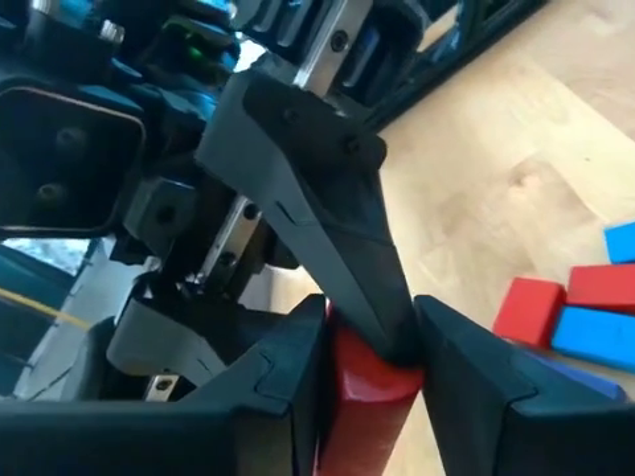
the red block at [364, 389] vs pixel [191, 221] nearer	the red block at [364, 389]
pixel [634, 385] depth (from camera)	8 in
line length pixel [540, 370] to pixel [273, 97]	4 in
